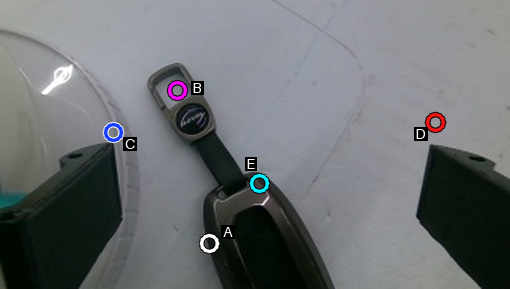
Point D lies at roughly 169 millimetres from the camera.
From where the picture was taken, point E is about 137 millimetres away.
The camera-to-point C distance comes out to 141 millimetres.
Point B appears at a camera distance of 162 millimetres.
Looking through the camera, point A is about 133 millimetres away.
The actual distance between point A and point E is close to 32 millimetres.
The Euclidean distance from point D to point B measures 132 millimetres.
